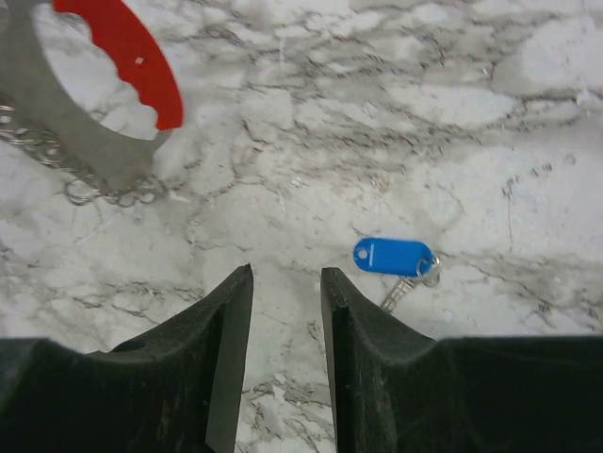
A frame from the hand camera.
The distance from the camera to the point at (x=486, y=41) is 22.8 cm.
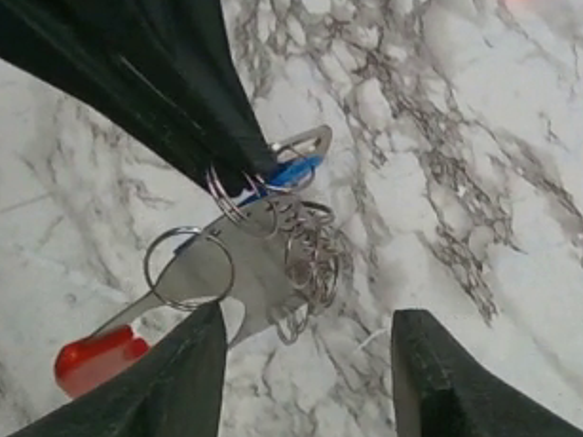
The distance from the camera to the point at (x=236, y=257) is 19.2 cm.
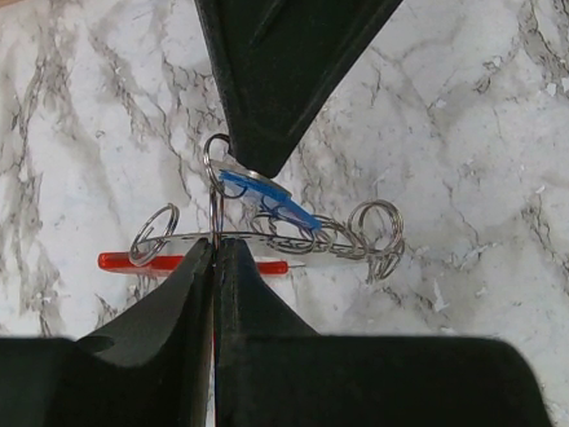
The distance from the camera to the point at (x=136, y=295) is 37.3 cm.
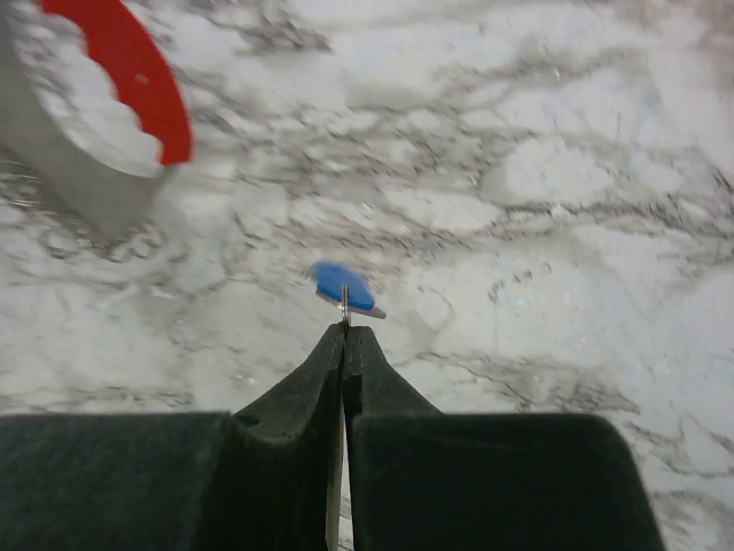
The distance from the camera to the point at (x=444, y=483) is 3.1 cm.
